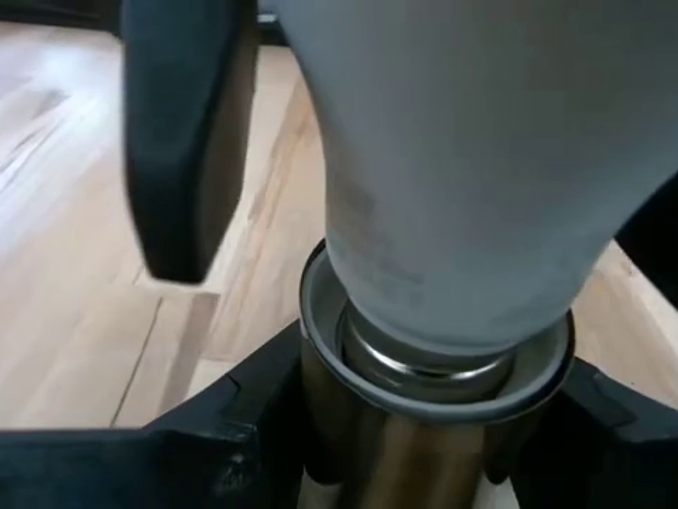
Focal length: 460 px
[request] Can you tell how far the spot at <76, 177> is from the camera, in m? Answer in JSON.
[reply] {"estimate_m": 0.235}
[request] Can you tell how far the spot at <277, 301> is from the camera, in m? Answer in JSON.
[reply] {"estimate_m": 0.174}
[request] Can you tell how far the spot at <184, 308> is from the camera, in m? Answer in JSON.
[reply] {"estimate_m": 0.170}
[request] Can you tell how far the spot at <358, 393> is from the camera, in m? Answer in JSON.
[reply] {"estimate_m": 0.062}
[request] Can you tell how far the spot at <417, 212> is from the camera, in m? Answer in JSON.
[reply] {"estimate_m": 0.048}
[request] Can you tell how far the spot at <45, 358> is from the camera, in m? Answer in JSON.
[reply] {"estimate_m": 0.151}
